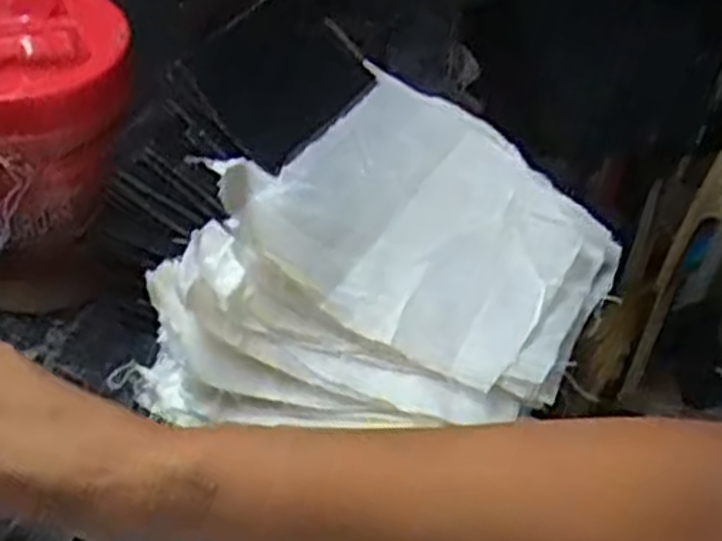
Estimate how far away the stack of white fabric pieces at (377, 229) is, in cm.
46.5
